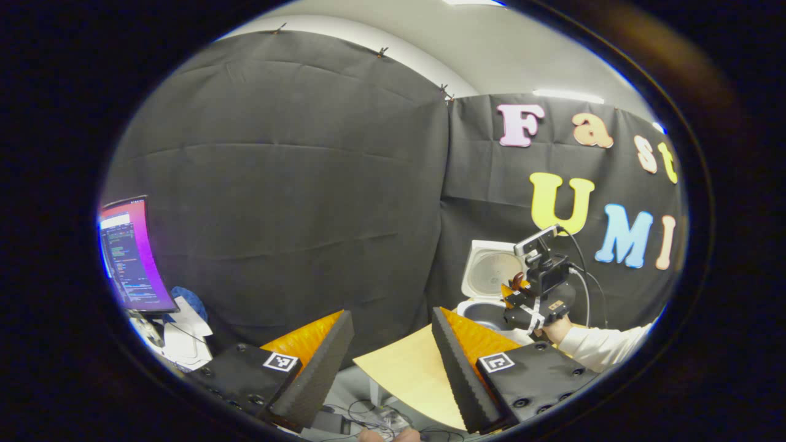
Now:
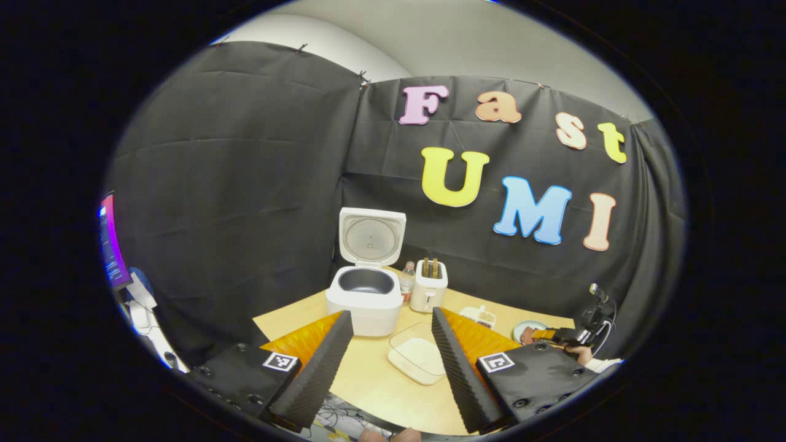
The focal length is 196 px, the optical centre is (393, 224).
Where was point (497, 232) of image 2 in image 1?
[597, 260]
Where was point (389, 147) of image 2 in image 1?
[492, 170]
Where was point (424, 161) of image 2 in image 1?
[533, 188]
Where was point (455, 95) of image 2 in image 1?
[551, 116]
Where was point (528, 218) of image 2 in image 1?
[623, 245]
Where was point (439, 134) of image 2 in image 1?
[544, 159]
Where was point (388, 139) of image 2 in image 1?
[491, 162]
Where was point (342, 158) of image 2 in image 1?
[441, 180]
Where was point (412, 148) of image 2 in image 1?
[517, 172]
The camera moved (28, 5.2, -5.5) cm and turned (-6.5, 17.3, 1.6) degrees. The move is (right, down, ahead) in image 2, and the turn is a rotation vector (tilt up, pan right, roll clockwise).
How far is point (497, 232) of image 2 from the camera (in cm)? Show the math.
Same point in image 1: (597, 260)
Lens distortion: too large to triangulate
Depth ≈ 88.9 cm
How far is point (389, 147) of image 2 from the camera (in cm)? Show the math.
Same point in image 1: (492, 170)
Lens distortion: too large to triangulate
Depth ≈ 112.6 cm
